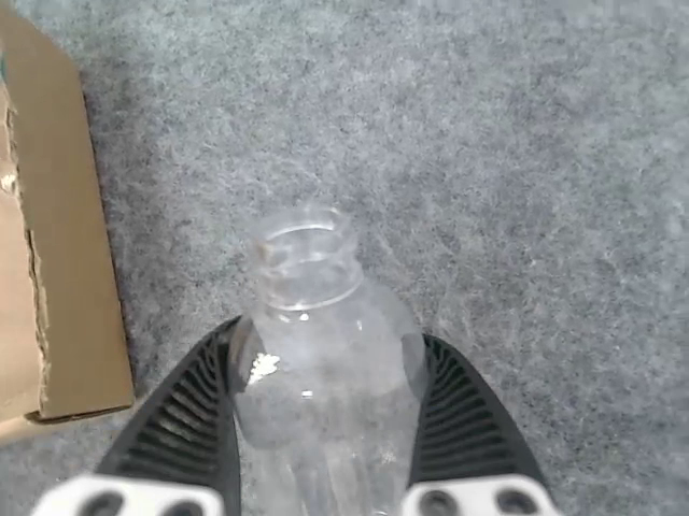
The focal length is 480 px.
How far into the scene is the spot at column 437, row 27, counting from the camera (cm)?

That's 21.8 cm.

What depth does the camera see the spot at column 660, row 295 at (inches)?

About 7.1 in from the camera.

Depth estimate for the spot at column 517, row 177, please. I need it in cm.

Roughly 19.8 cm from the viewpoint.

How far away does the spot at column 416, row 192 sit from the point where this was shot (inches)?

Its depth is about 7.9 in.

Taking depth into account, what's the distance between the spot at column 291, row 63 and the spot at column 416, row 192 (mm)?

Close to 86 mm.

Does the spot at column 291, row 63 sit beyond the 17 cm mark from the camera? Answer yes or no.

yes

